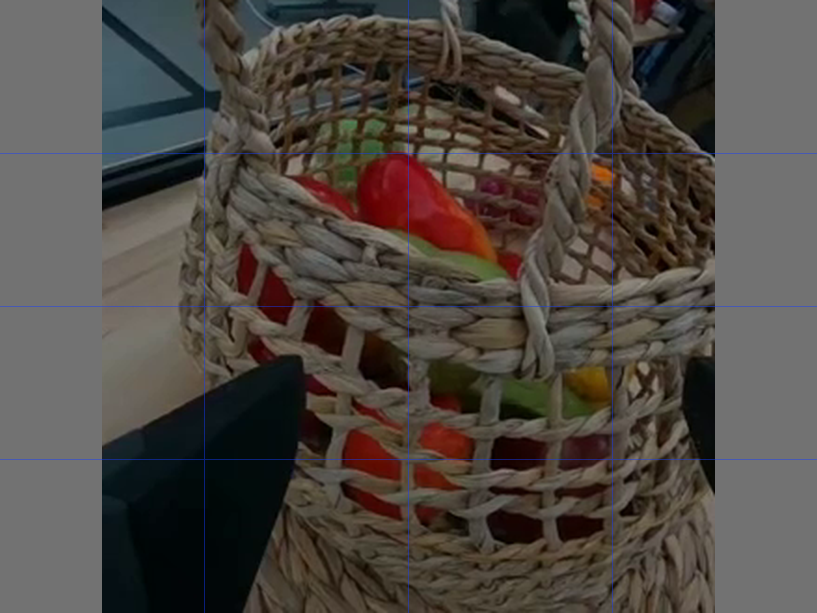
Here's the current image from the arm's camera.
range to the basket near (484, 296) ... 18.1 cm
